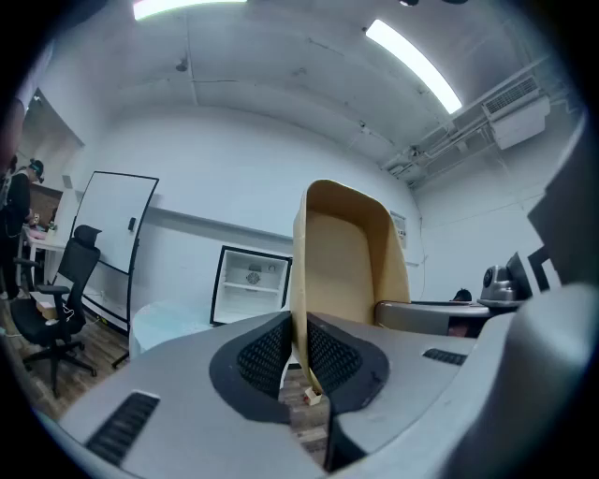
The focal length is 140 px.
<question>how far apart point (202, 188) and point (343, 159)
Give it in m.</question>
<answer>1.85 meters.</answer>
<question>Point to any container.</question>
<answer>(342, 258)</answer>
<question>Say which is more distant from the camera: point (230, 179) or point (284, 114).</question>
<answer>Point (284, 114).</answer>
